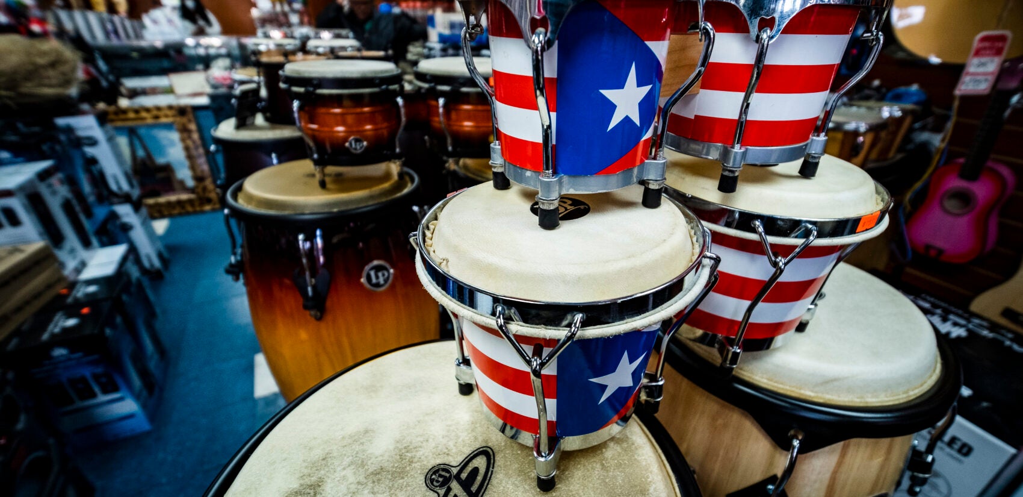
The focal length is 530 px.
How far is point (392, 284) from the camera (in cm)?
83.4
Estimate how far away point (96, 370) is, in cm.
88.0
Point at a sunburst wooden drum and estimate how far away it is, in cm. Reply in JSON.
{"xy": [330, 267], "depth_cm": 76.8}
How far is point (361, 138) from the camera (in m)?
0.828
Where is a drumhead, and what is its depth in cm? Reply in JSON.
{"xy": [565, 252], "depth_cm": 39.1}
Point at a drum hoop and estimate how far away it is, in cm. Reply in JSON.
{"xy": [824, 415], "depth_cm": 52.2}
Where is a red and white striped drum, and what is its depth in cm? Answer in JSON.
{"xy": [771, 238], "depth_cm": 48.9}
